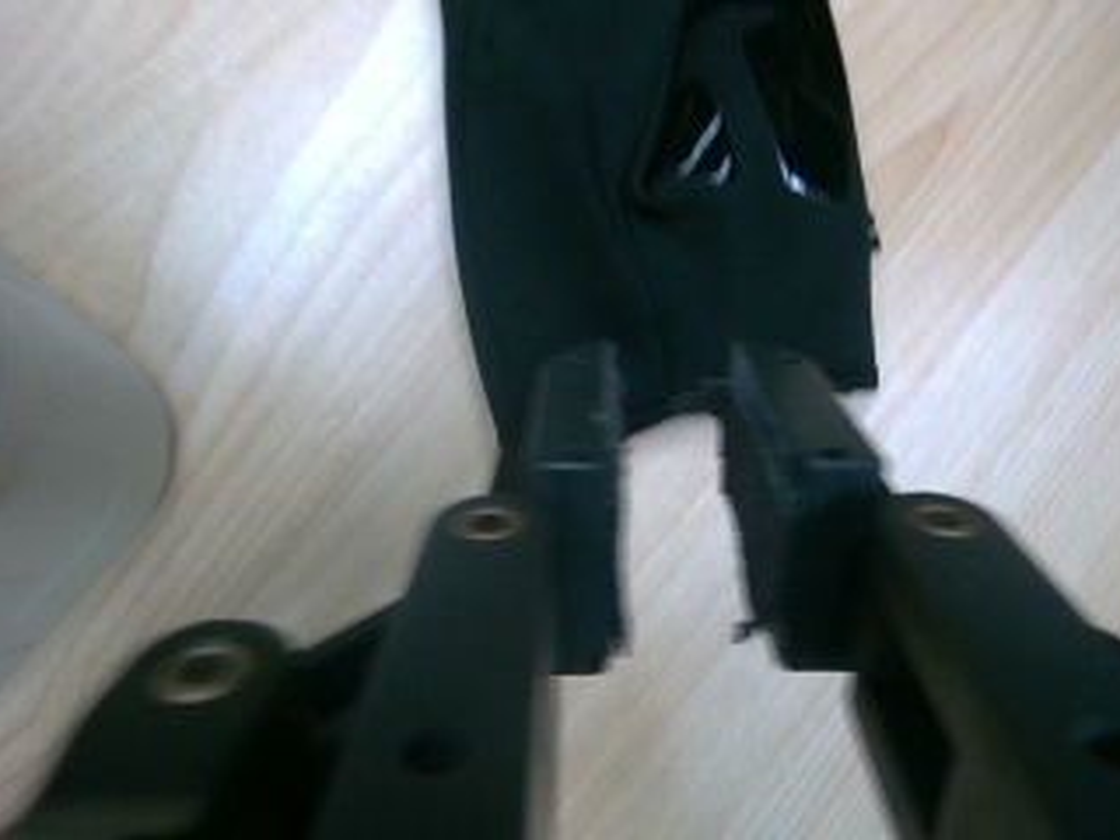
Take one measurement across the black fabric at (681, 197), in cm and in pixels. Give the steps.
Physical span: about 9.8 cm
Edges: (458, 224), (857, 177)
Span in pixels = sqrt((857 - 458)^2 + (224 - 177)^2) = 402 px
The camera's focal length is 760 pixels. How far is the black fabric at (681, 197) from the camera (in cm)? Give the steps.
Depth = focal length * physical span / span in pixels = 760 * 9.8 / 402 = 18.5 cm
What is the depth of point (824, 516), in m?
0.081
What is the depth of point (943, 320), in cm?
19.5
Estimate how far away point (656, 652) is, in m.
0.176
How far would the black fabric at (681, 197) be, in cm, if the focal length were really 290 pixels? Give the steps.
Depth = focal length * physical span / span in pixels = 290 * 9.8 / 402 = 7.1 cm
